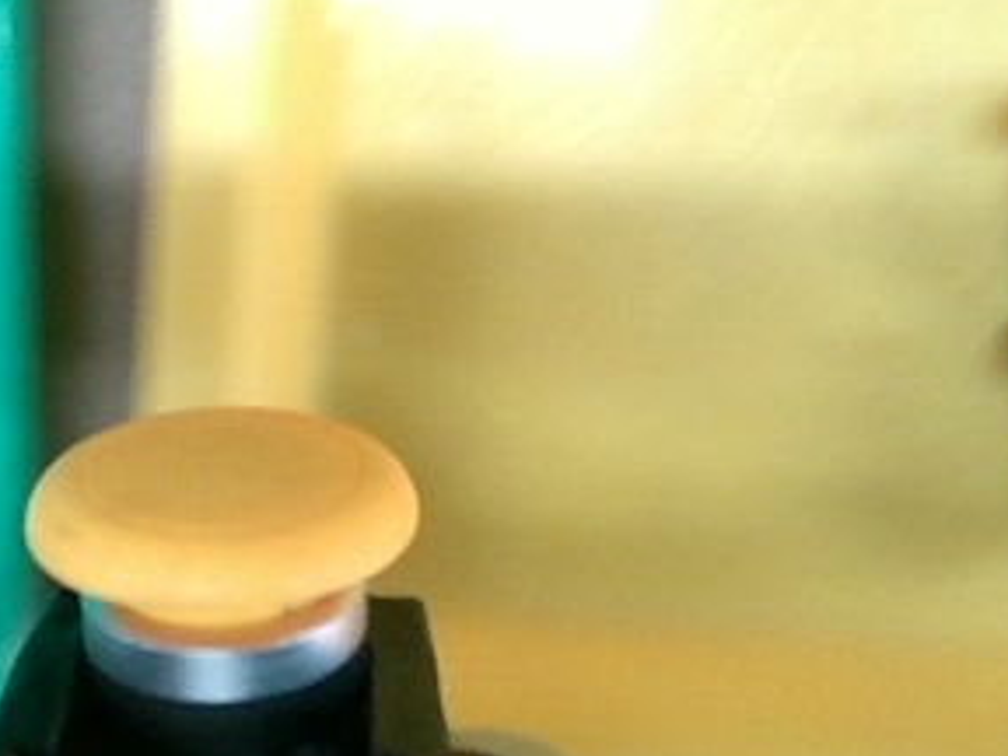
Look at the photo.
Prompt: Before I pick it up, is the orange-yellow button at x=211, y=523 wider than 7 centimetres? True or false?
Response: false

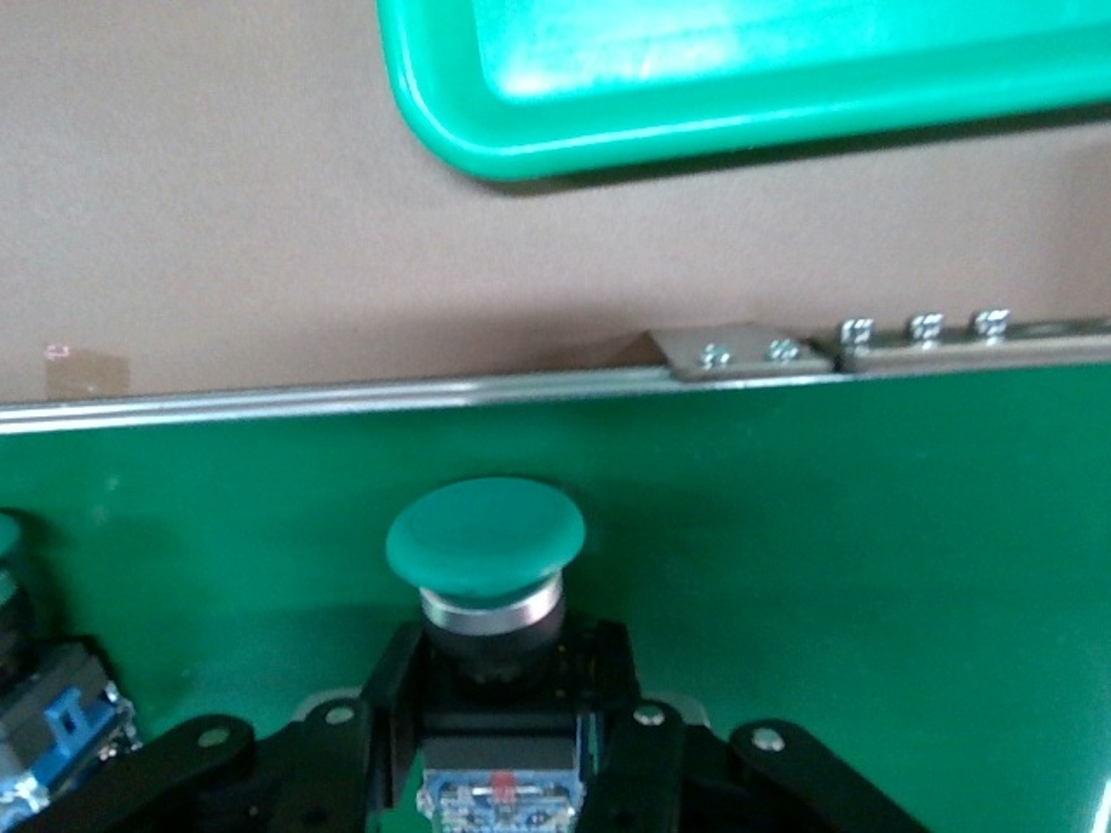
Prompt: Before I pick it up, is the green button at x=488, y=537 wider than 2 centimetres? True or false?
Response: true

